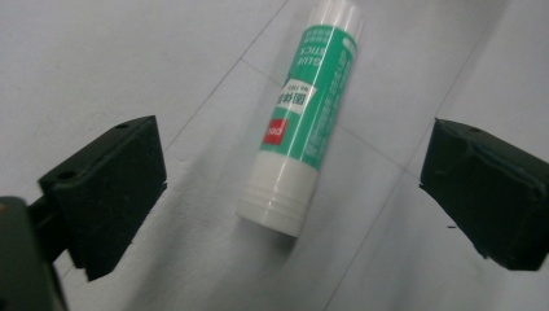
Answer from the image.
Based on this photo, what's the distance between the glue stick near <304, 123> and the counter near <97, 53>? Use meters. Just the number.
0.103
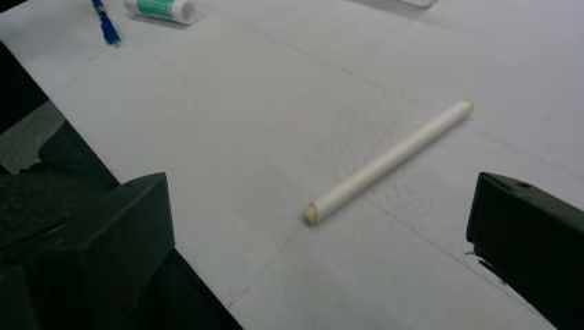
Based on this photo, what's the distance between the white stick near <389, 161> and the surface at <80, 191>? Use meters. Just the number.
0.240
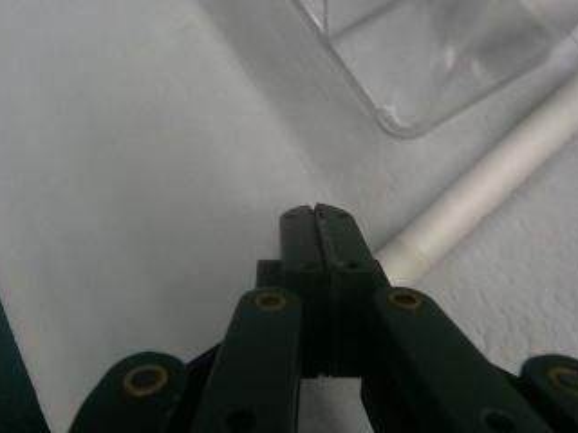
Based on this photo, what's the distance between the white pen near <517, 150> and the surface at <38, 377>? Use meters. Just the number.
0.164
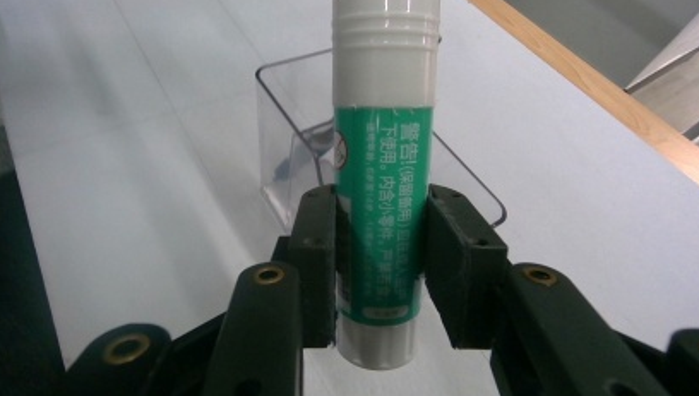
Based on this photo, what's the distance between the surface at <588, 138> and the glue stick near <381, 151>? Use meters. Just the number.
0.365
